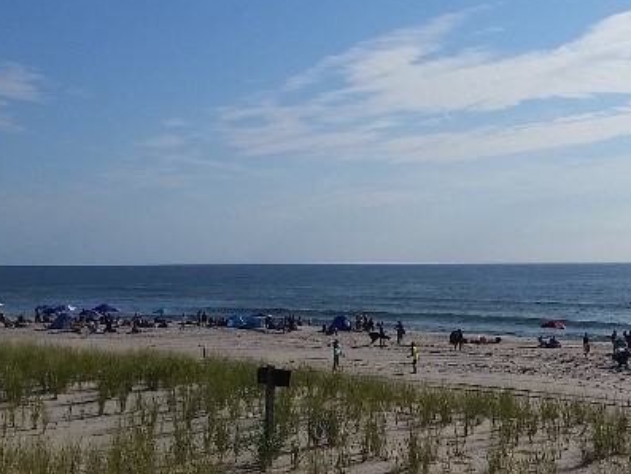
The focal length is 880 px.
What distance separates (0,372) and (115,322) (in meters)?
33.1

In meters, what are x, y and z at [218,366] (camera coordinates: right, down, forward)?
(-1.58, 2.19, 15.38)

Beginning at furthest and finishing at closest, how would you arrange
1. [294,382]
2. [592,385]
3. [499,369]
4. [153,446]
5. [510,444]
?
[499,369], [592,385], [294,382], [510,444], [153,446]

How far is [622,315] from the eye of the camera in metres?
62.8

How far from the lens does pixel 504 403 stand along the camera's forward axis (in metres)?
12.0

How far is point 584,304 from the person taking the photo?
249 feet

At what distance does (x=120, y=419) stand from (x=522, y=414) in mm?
5130

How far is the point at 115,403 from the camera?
531 inches

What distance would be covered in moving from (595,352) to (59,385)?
27817 millimetres

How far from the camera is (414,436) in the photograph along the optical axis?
9.66 meters

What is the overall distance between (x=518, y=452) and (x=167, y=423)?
4561mm

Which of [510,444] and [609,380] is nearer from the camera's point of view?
[510,444]

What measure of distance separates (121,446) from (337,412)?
11.6 feet

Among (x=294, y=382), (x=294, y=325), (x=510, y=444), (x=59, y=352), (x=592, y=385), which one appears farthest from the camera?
(x=294, y=325)

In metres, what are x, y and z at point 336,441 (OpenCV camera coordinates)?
(0.26, 2.29, 10.02)

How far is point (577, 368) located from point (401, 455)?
75.3 ft

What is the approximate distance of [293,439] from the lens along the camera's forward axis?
397 inches

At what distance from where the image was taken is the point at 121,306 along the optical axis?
8364cm

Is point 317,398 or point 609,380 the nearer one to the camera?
point 317,398

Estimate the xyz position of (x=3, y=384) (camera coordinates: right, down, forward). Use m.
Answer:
(-4.65, 2.23, 14.33)

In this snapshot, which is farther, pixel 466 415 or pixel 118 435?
pixel 466 415

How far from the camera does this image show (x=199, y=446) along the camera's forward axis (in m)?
10.0

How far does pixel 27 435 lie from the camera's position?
11106mm
